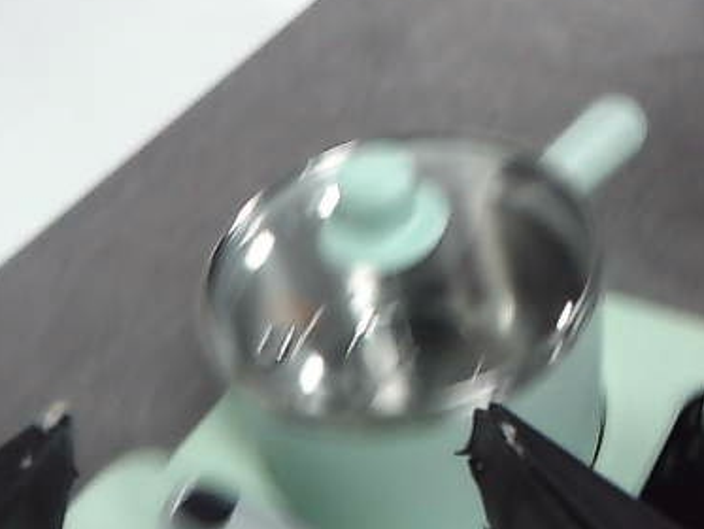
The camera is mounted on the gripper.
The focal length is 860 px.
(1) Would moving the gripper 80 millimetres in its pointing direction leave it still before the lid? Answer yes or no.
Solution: Yes
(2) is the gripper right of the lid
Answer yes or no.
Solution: No
